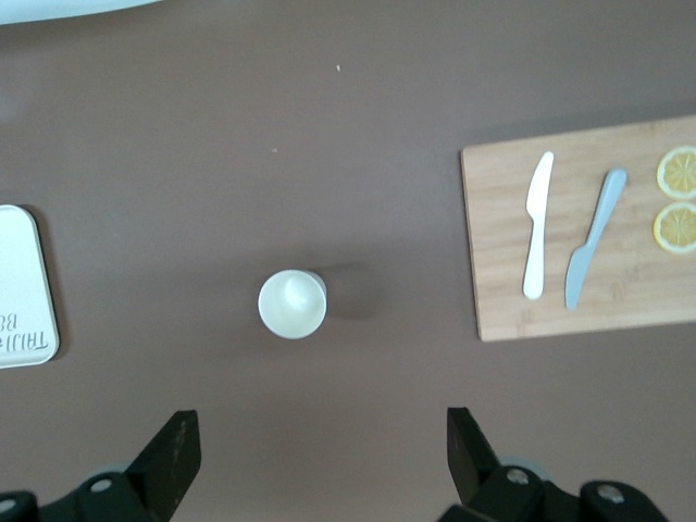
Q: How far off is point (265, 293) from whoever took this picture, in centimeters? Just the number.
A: 48.2
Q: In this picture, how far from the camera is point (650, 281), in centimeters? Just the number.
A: 49.8
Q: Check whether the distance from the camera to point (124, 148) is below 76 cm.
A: Yes
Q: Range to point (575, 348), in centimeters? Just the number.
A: 52.7
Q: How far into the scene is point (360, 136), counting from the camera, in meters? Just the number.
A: 0.521
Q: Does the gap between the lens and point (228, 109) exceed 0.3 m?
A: Yes
